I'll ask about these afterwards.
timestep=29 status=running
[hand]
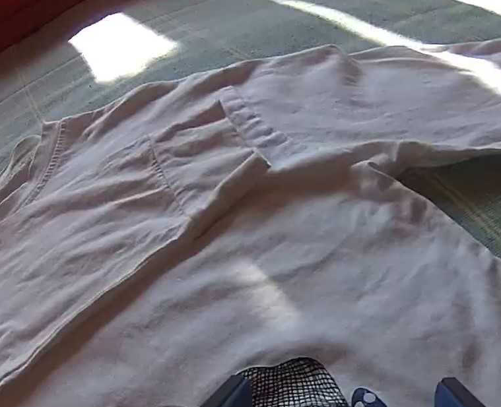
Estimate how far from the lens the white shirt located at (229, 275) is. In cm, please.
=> 22.4
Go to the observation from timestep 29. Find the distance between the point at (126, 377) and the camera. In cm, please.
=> 19.9
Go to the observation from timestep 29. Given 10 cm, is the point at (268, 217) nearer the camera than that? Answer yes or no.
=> no
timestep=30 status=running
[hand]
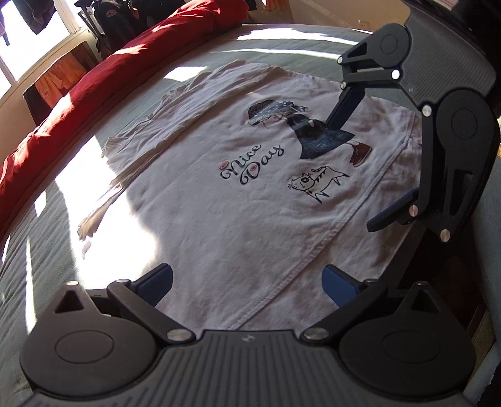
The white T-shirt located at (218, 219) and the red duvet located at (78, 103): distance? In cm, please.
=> 72.7
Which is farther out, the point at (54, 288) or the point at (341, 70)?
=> point at (341, 70)
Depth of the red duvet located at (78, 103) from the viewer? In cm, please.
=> 56.1
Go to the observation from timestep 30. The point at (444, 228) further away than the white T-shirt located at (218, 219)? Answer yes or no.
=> no
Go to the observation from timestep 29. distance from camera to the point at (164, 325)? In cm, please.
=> 21.2
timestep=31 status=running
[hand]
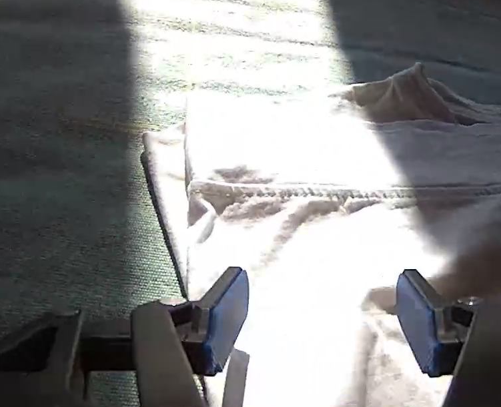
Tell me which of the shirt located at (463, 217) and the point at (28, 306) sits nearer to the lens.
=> point at (28, 306)
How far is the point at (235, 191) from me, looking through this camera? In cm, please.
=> 22.9
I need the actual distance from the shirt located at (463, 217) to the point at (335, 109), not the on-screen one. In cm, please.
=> 9.6
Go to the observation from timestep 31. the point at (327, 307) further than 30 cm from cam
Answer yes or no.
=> no
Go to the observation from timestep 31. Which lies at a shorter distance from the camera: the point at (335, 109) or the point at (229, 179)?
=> point at (229, 179)
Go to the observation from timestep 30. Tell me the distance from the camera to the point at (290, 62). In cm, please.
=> 40.5
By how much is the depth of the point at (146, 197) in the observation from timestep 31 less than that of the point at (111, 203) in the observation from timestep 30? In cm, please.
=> 8.7
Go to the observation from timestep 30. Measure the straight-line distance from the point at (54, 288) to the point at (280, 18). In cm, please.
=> 229.6
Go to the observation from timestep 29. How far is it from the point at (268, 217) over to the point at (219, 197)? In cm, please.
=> 2.7
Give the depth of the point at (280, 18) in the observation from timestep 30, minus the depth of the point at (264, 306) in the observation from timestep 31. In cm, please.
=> 132.6
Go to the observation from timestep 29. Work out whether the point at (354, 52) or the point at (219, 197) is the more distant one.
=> point at (354, 52)
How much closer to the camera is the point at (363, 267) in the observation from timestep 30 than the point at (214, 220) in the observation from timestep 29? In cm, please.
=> 7.9
